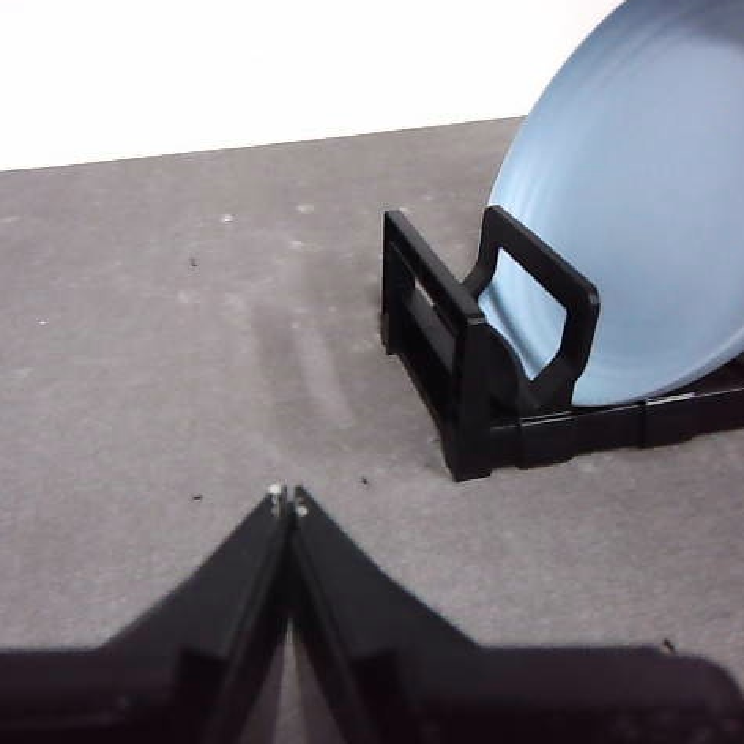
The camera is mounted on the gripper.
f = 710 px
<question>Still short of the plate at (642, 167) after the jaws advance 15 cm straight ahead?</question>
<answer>Yep.</answer>
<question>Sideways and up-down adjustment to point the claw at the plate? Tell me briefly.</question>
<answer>Shift 16.6 cm to the right and 4.1 cm up.</answer>
